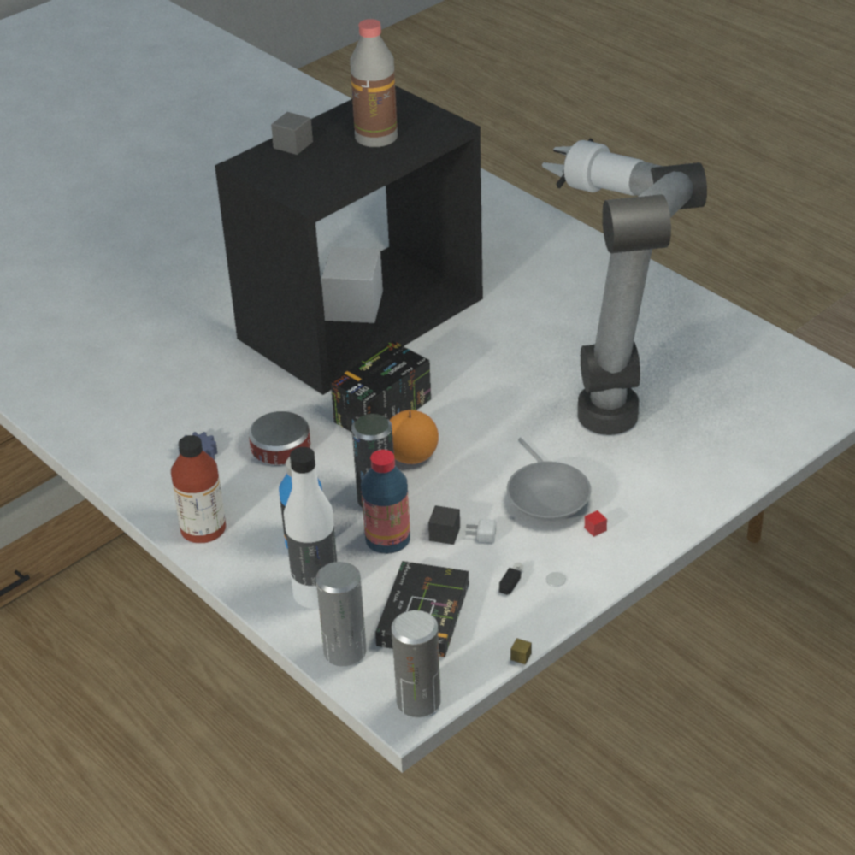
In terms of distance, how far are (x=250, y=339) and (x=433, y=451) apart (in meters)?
0.39

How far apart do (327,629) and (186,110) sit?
1.42 meters

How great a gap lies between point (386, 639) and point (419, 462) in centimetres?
33.6

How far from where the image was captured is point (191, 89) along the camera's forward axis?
3251 millimetres

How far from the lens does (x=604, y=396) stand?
94.87 inches

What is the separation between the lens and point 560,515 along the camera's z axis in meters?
2.27

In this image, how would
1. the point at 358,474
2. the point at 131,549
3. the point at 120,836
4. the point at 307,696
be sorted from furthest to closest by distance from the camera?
the point at 131,549 → the point at 307,696 → the point at 120,836 → the point at 358,474

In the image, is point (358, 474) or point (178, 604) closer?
point (358, 474)

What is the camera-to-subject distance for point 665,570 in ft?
7.33

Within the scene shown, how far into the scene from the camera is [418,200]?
2675mm

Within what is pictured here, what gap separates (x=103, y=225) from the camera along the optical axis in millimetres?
2898

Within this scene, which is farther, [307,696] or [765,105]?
[765,105]

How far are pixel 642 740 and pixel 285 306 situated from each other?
45.10 inches

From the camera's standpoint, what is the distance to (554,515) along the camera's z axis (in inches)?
90.73

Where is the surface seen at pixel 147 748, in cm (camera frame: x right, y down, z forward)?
(-51.0, 58.5, 315.1)

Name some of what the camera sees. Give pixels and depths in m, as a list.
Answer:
- plug [510, 579]: 2.199 m
- bottle [308, 527]: 2.103 m

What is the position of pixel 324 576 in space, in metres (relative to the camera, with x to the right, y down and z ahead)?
(-0.122, 0.176, 2.044)

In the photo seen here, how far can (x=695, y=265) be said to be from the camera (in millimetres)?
4280
